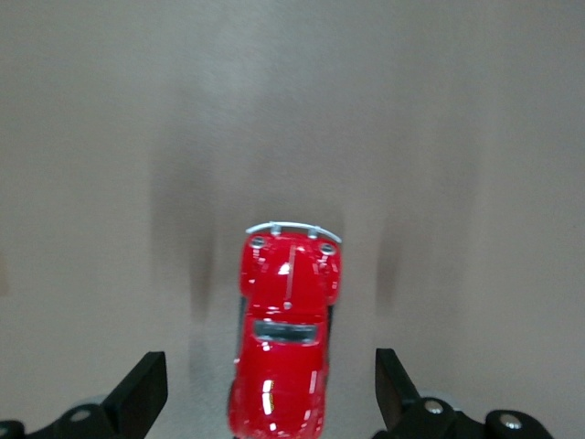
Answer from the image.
Input: relative position of the toy @ (291,269) wrt fingertips in gripper coords
A: right 0.009 m; down 0.044 m; back 0.009 m
B: right 0.009 m; up 0.044 m; back 0.009 m
Output: B
